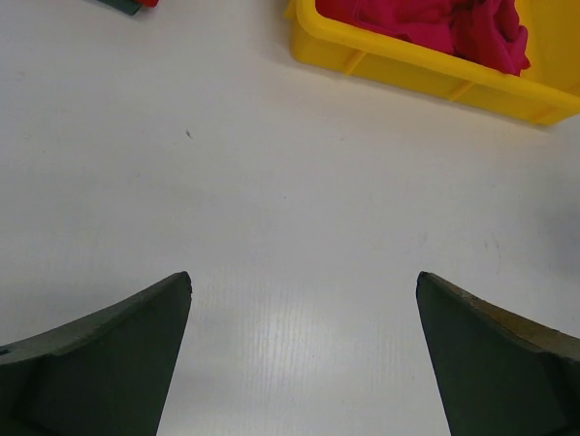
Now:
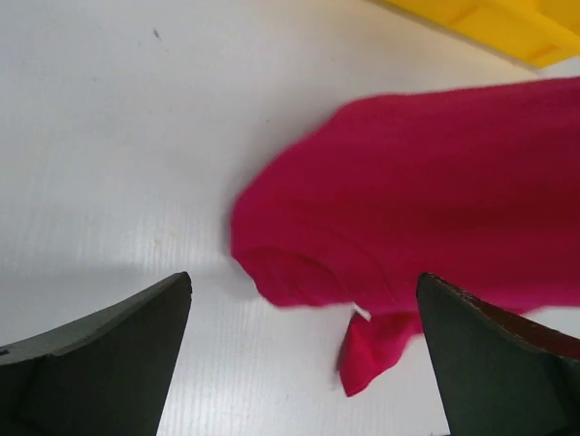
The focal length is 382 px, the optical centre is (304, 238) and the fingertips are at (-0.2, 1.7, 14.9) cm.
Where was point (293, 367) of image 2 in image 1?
[316, 429]
